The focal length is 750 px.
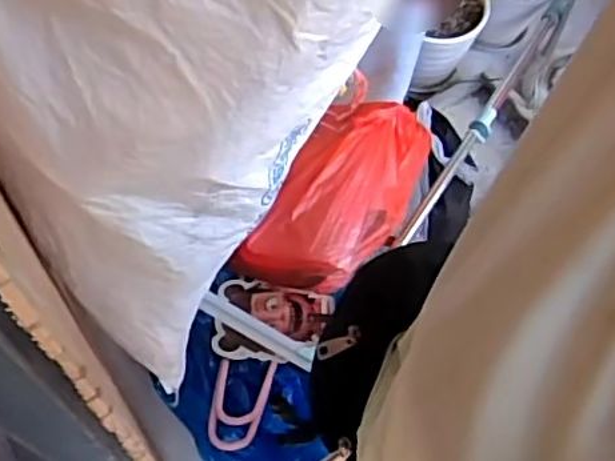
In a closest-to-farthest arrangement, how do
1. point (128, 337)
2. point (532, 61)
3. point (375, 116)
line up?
point (128, 337) → point (375, 116) → point (532, 61)

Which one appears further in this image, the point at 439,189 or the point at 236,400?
the point at 439,189

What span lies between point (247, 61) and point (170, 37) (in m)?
0.06

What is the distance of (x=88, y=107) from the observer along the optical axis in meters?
0.56

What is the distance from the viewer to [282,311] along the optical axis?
47.52 inches

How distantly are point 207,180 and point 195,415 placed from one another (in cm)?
59.2

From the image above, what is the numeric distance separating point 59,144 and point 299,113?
0.21 meters

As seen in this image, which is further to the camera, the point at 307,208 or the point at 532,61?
the point at 532,61

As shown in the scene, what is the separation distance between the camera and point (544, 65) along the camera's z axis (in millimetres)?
1586

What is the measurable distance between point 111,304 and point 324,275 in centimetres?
38.1

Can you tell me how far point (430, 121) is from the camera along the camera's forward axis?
153.3 cm

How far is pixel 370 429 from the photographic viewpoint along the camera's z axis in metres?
0.48

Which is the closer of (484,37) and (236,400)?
(236,400)

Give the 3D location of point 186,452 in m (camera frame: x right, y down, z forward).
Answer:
(-0.213, 0.389, 1.301)

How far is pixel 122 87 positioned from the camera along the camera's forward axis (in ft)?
1.79

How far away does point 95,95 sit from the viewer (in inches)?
21.89

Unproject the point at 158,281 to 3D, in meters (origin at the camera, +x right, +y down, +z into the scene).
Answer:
(-0.162, 0.056, 0.804)

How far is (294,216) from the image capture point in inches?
47.05

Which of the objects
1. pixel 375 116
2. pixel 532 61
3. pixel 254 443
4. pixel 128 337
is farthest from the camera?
pixel 532 61

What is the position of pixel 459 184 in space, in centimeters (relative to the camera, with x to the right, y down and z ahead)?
(29.8, -9.0, 147.9)

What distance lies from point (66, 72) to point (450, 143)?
1.12m

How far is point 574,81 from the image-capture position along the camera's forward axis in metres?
0.26

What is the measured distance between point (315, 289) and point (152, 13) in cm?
74.3
